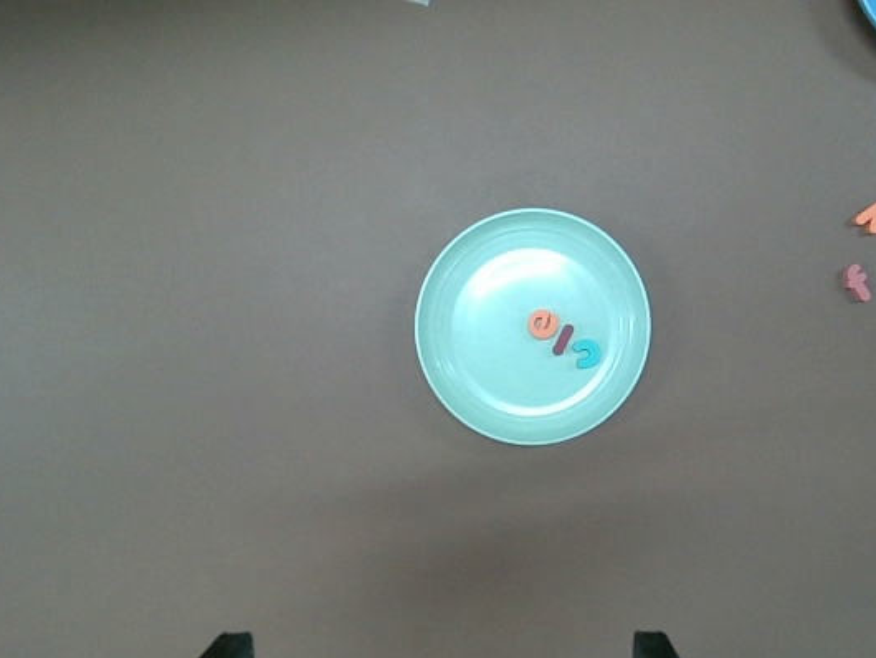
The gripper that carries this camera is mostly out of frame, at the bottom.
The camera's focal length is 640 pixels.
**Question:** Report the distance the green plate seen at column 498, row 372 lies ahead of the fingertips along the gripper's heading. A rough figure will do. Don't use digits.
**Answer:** Forty centimetres

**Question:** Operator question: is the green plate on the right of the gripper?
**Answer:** Yes

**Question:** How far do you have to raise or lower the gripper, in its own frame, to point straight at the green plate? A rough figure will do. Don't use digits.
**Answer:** Up five centimetres

